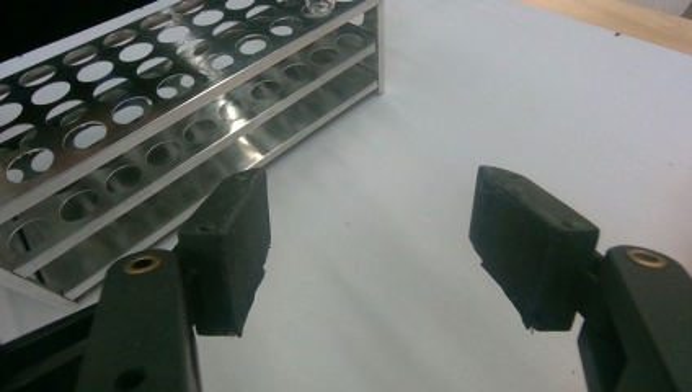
More than 11 centimetres between the camera and the steel tube rack seen at (154,105)? (yes/no)
yes
How much distance separates the camera from pixel (457,79)? Roughly is fine. Write numbers in words.
twenty-eight centimetres
Now find how far the steel tube rack seen at (154,105) is from pixel (439,89). Roughly is fine. Write numbers in words.
twenty centimetres
Tell me if pixel (75,200) is nearer to the camera than 14 centimetres. (yes/no)
no
